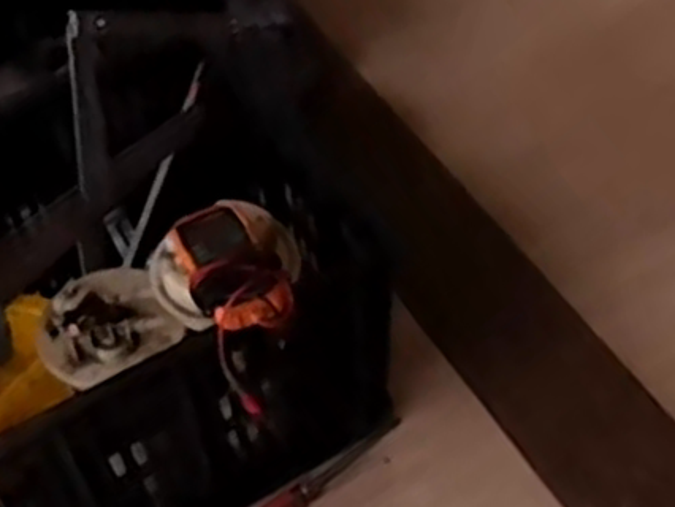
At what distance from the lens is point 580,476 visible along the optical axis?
0.995 meters

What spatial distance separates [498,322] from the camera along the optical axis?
110.9cm

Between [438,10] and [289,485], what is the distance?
0.785 m

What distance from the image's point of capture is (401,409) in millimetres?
1051

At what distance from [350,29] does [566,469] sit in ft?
2.399

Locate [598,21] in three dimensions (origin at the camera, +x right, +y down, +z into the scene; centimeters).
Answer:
(37.3, -33.2, 150.1)

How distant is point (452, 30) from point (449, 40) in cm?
1.8

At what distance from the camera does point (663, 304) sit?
1167 mm

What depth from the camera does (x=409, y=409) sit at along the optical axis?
1.049 meters

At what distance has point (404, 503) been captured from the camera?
38.65 inches

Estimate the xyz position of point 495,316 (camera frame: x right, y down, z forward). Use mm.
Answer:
(168, 67, 1114)

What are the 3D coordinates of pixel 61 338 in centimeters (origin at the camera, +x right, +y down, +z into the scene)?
(-22.0, 6.8, 82.2)

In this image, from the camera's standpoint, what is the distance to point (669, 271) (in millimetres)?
1182

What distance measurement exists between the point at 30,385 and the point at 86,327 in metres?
0.167

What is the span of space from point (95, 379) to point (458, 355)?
41.2cm

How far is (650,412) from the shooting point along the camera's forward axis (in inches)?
41.20

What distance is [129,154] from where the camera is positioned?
3.270ft

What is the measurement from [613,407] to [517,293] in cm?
16.1
